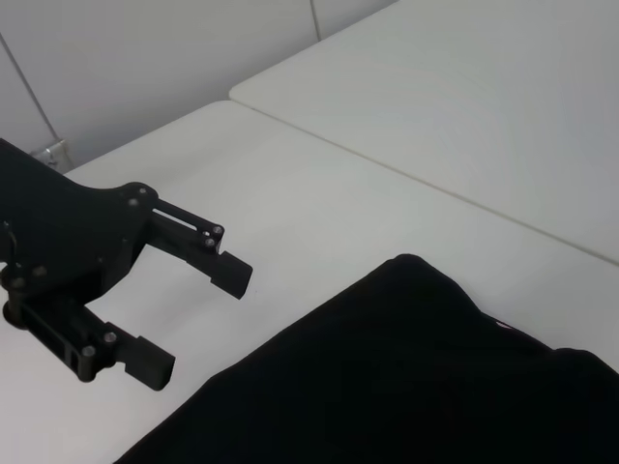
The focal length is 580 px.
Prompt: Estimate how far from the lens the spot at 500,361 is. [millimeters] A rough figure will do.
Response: Roughly 340mm.

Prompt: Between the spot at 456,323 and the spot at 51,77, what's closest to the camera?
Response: The nearer one is the spot at 456,323.

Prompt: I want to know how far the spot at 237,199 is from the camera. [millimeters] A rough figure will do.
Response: It's 558mm away.

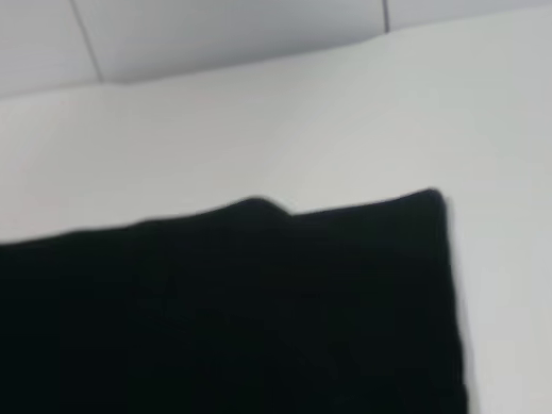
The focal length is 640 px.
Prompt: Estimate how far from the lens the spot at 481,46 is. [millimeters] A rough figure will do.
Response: Roughly 708mm.

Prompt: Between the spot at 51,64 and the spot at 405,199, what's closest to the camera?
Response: The nearer one is the spot at 405,199.

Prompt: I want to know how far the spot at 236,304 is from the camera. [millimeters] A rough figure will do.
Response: It's 431mm away.

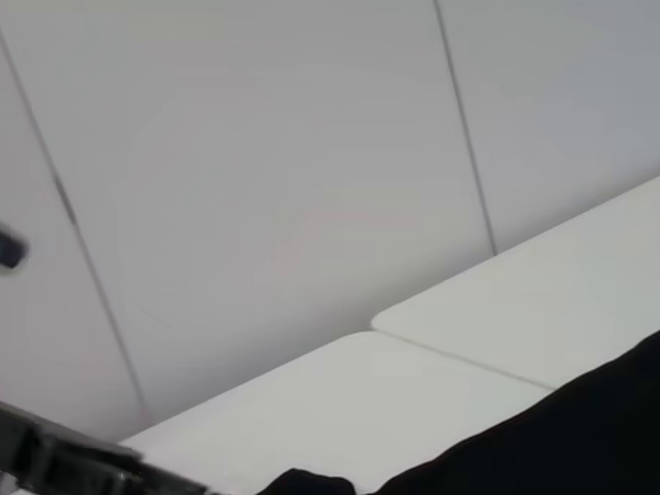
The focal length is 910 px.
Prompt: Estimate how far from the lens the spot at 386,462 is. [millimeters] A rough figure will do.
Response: Roughly 592mm.

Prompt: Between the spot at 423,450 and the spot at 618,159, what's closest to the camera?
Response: The nearer one is the spot at 423,450.

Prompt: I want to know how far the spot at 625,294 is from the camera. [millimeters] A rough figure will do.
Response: It's 739mm away.

